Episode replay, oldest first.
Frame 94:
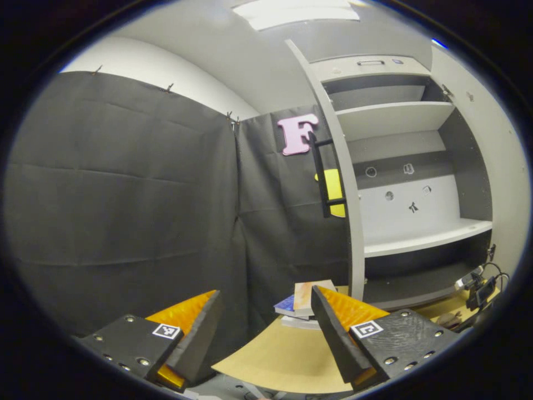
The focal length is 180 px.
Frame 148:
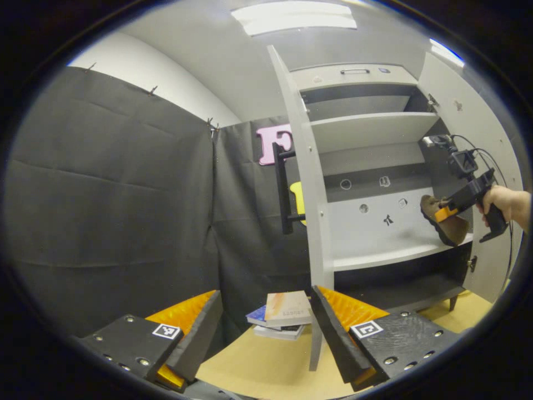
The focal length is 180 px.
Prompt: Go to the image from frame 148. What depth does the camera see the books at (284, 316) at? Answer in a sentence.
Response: It's roughly 21.3 in from the lens.

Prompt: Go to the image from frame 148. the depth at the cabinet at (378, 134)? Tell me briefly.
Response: 21.9 in from the camera.

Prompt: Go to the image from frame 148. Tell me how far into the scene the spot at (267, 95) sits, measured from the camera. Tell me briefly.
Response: 105.3 in.

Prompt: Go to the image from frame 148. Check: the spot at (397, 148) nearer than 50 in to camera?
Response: Yep

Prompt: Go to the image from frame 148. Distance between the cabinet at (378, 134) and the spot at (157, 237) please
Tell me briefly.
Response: Looks like 46.5 in.

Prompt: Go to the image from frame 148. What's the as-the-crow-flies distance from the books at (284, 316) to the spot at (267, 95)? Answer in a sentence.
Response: My estimate is 133.6 in.

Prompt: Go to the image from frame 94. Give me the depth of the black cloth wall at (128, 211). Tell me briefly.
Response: Around 25.4 in.

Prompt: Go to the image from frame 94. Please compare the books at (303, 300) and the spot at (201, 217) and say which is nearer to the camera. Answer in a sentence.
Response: That's the books at (303, 300).

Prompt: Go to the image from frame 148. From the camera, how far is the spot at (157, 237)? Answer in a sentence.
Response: The camera is 31.8 in from the spot at (157, 237).

